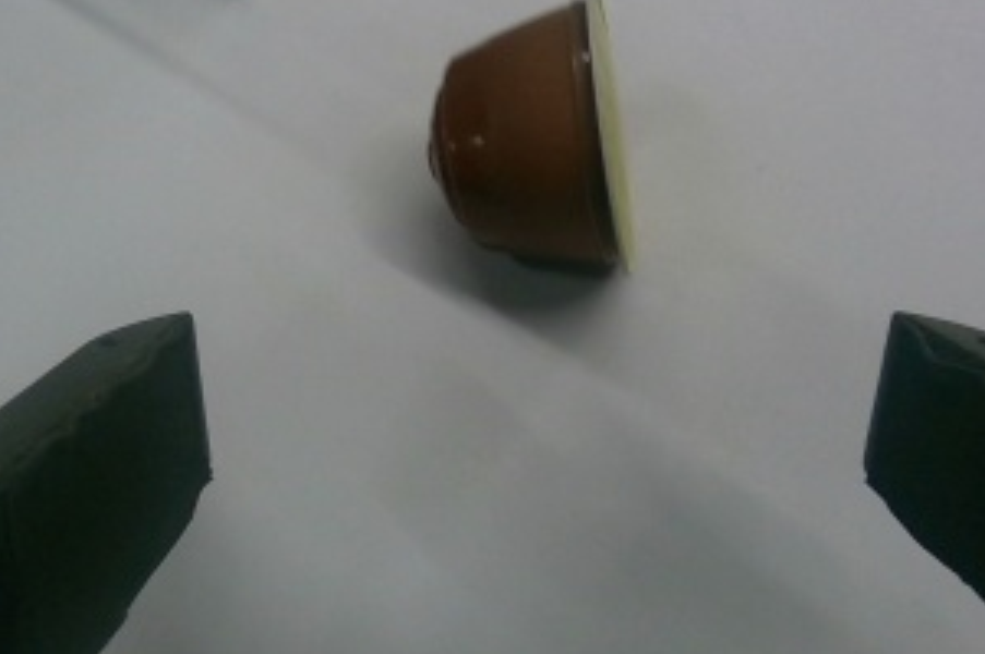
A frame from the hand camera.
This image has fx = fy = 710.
Edge to edge, how wide is the brown coffee capsule? (Unit: cm)
3.2 centimetres.
I'd like the distance from the camera to the brown coffee capsule. (Unit: cm)
11.6 centimetres.
